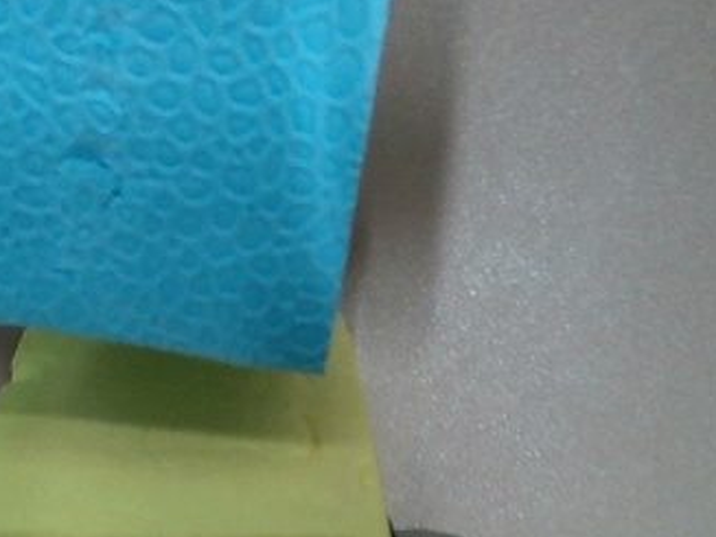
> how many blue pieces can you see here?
just one
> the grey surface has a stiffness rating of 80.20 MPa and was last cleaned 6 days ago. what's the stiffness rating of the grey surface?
80.20 MPa
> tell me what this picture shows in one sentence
a close-up of a blue sheet-like piece with a pebbly pattern overlapping a yellow-green piece, against a plain grey surface.
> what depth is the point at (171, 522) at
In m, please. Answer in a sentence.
The depth is 0.114 m.
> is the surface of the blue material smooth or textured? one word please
textured
